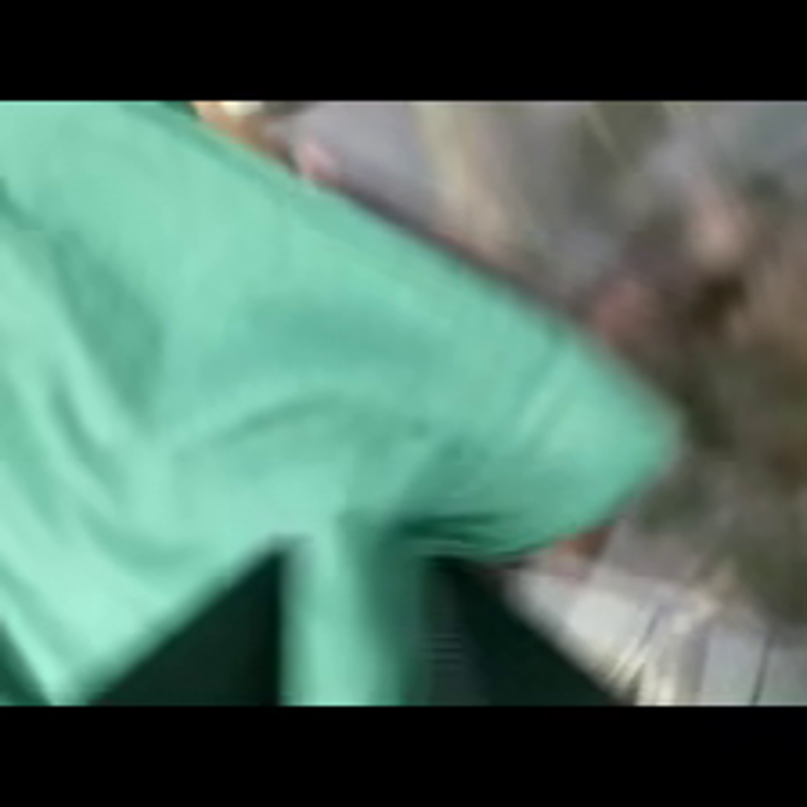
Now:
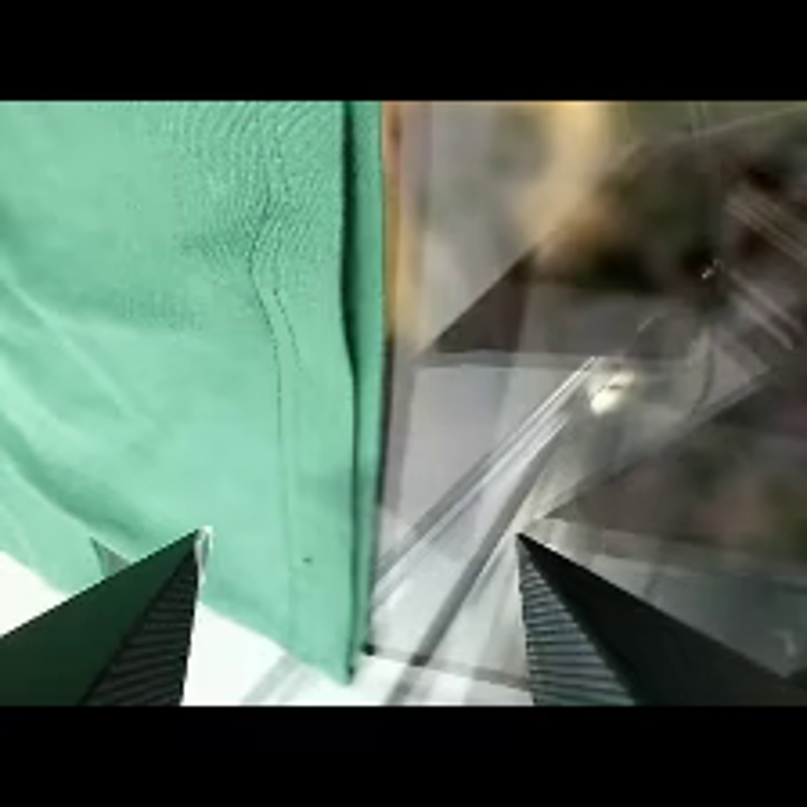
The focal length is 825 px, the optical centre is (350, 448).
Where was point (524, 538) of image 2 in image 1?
moved
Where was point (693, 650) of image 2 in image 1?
on the gripper
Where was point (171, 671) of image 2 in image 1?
on the gripper
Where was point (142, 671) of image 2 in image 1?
on the gripper
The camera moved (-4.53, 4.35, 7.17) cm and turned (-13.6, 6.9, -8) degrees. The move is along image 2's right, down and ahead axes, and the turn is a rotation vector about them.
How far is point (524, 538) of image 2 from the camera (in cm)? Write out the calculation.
Match in image 1: it moved, so can't triangulate
Depth: about 19.3 cm
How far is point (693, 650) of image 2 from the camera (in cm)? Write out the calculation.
Match in image 1: it moves with the camera, so can't triangulate
Depth: about 13.7 cm
